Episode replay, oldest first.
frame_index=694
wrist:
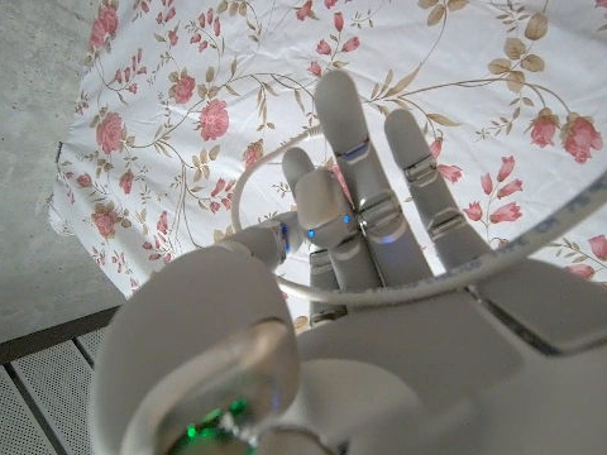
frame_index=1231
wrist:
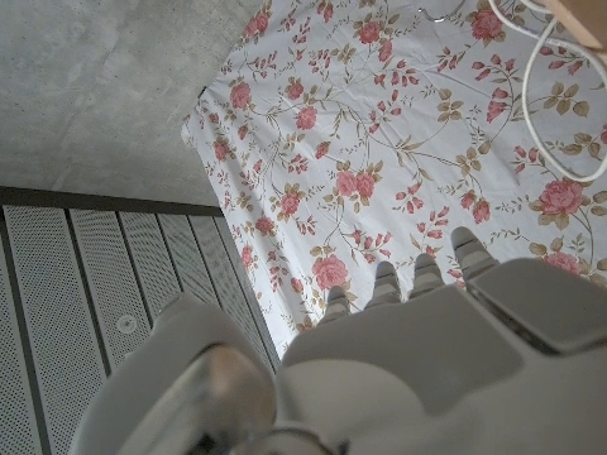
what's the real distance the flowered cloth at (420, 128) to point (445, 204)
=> 15.7 cm.
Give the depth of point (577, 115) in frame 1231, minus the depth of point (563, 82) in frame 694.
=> 18.6 cm.
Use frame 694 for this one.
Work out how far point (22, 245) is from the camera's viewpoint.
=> 85.5 cm.
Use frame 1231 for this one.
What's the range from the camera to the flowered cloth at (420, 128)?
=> 58.6 cm.
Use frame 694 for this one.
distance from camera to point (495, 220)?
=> 29.0 cm.
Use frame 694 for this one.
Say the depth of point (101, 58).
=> 58.2 cm.
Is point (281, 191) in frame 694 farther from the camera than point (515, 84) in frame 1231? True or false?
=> False.
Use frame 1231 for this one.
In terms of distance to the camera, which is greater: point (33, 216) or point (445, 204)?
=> Point (33, 216).
